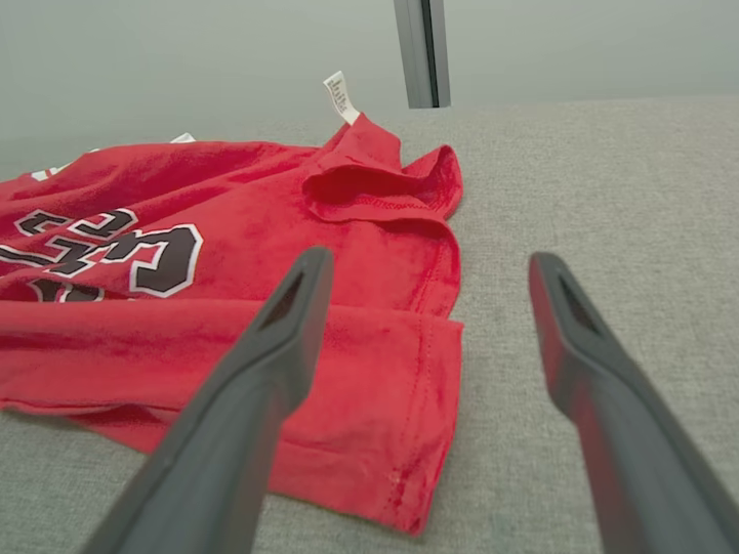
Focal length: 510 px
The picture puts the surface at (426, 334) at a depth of 0.18 m.
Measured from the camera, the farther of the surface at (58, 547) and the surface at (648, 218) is the surface at (648, 218).
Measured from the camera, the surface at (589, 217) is 0.25 m away.
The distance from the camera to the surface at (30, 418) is 0.23 m.
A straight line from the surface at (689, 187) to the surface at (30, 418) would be 0.34 m long.
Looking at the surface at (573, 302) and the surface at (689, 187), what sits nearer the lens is the surface at (573, 302).
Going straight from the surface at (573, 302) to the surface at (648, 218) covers 0.19 m.
